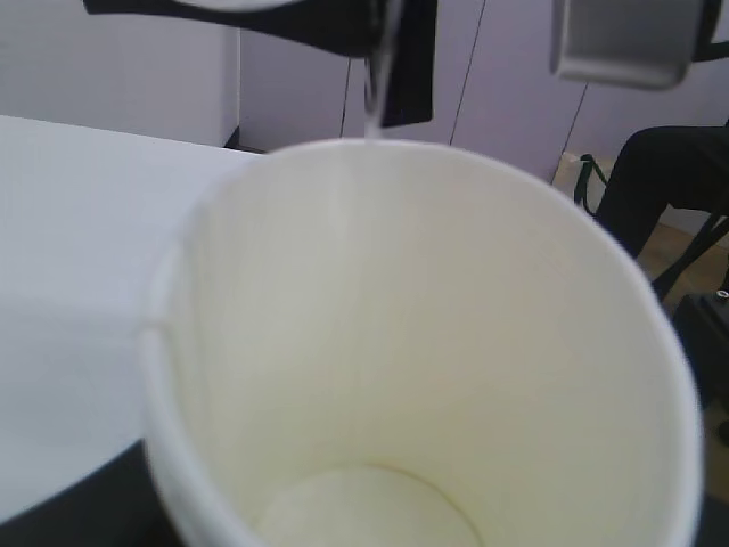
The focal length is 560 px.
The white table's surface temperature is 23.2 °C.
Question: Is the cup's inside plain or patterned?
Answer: Plain, no pattern

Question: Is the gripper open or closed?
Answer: Open, fingers apart

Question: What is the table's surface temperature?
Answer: 23.2 °C

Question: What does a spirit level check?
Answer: A spirit level checks whether a surface is perfectly horizontal or vertical.

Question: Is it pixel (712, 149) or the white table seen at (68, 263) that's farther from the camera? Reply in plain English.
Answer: That's pixel (712, 149).

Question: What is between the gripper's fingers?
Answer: A white cup is between the gripper's fingers.

